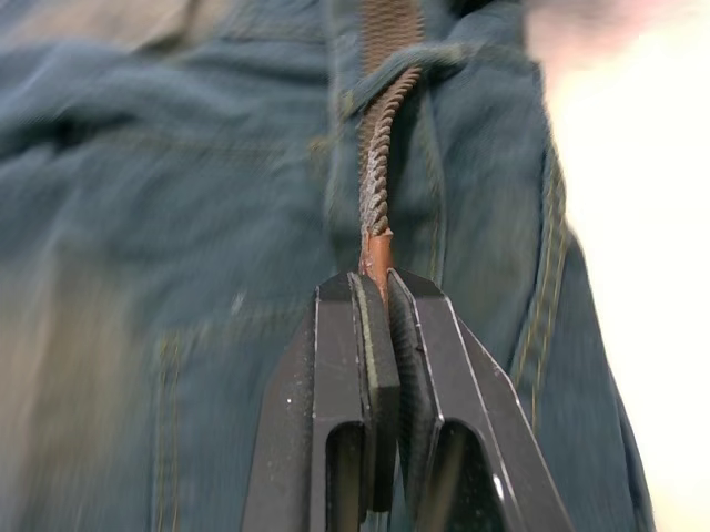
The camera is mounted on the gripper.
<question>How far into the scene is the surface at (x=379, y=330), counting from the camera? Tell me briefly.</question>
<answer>The surface at (x=379, y=330) sits 7.0 cm from the camera.</answer>
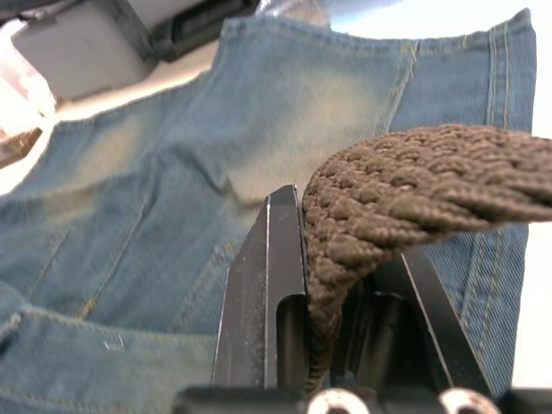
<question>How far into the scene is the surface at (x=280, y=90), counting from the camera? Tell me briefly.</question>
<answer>The surface at (x=280, y=90) sits 31.1 cm from the camera.</answer>
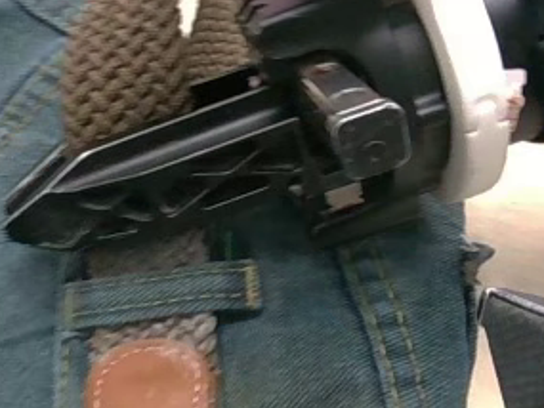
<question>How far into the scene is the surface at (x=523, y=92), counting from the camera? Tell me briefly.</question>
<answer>The surface at (x=523, y=92) sits 20.4 cm from the camera.</answer>
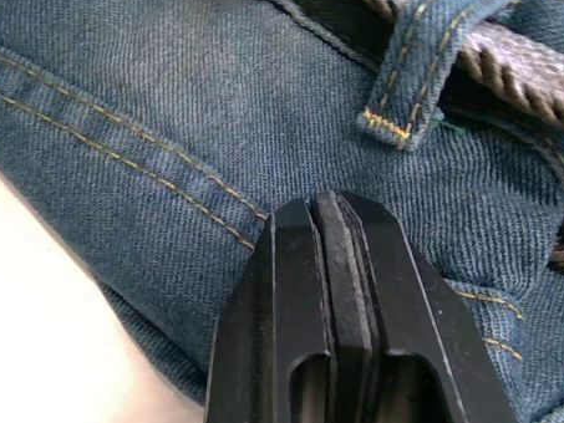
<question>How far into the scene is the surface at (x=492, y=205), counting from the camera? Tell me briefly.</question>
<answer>The surface at (x=492, y=205) sits 9.3 cm from the camera.</answer>
